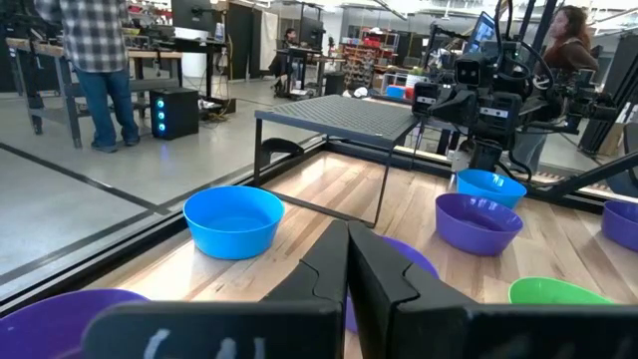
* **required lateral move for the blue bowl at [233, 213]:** Left
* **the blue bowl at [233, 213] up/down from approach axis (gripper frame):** 12.9 cm down
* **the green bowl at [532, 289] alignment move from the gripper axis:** 19.8 cm right, 15.1 cm down
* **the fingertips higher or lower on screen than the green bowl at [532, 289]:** Higher
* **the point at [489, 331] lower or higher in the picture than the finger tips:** Lower
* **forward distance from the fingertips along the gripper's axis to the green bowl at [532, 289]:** 16.6 cm
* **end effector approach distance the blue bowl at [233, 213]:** 29.5 cm
